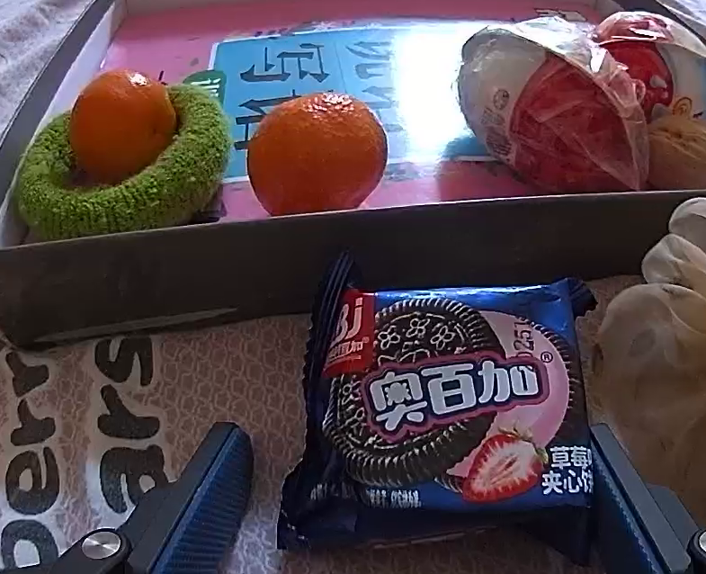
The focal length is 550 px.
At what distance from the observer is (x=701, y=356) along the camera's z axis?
109 millimetres

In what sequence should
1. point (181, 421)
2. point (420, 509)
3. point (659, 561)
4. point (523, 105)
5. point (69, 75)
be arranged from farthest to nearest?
point (69, 75) > point (523, 105) > point (181, 421) > point (420, 509) > point (659, 561)

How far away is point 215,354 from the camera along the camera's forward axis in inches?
5.48

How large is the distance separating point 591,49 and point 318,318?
0.117 metres

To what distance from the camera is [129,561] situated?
0.236 feet

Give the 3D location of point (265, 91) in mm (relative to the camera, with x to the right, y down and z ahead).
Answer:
(-37, -80, 219)

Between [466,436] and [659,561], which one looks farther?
[466,436]

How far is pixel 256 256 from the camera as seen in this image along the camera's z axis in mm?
132

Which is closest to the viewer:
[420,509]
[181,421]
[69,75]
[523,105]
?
[420,509]

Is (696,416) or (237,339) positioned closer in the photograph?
(696,416)

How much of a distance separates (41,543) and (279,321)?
0.084m

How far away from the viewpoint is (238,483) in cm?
10.9

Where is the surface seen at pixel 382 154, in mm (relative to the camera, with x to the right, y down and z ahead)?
(8, -37, 152)

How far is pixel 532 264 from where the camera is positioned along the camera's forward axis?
147 millimetres

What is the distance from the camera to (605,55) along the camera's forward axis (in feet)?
0.487

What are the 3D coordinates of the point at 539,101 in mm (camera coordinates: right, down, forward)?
(54, -55, 150)

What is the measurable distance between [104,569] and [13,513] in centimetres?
5.9

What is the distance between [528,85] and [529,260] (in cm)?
5.3

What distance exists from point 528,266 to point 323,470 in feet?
0.265

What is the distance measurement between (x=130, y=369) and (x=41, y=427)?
0.095ft

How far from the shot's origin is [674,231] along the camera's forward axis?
0.122 meters

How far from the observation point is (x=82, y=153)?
0.158 metres
